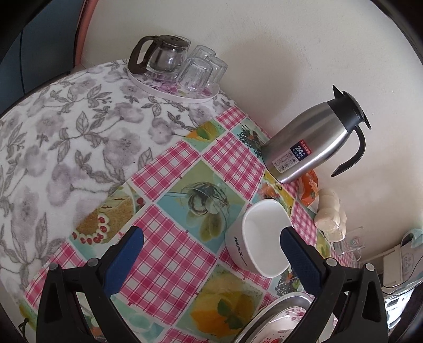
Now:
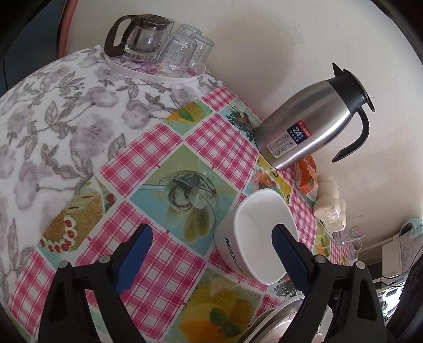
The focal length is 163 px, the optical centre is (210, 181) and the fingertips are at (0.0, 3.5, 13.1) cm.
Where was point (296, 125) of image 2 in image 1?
[298, 144]
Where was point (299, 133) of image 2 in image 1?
[301, 151]
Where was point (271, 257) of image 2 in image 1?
[272, 259]
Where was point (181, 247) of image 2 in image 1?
[197, 244]
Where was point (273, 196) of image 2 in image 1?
[274, 205]
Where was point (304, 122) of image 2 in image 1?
[305, 141]
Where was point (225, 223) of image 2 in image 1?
[234, 227]
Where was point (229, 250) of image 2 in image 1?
[238, 249]
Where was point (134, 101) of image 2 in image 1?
[158, 119]
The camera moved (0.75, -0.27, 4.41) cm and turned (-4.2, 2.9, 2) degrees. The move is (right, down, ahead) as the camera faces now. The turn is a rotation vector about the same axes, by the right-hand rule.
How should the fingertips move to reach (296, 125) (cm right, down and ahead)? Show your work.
Match in image 1: (298, 144)
Lens distortion: too large to triangulate
Depth ≈ 26.0 cm
Right of the camera ≈ 16.0 cm
Down from the camera ≈ -10.4 cm
Offset = (right, down, depth) − fingertips = (16.0, -10.4, 26.0) − (0.0, 3.5, 13.1) = (16.0, -13.9, 12.9) cm
Between the fingers? no
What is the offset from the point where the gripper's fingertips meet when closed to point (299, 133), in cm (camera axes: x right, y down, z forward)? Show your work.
Match in image 1: (301, 151)
Lens distortion: too large to triangulate
Depth ≈ 26.4 cm
Right of the camera ≈ 16.7 cm
Down from the camera ≈ -9.0 cm
Offset = (right, down, depth) − fingertips = (16.7, -9.0, 26.4) − (0.0, 3.5, 13.1) = (16.7, -12.5, 13.3) cm
Between the fingers? no
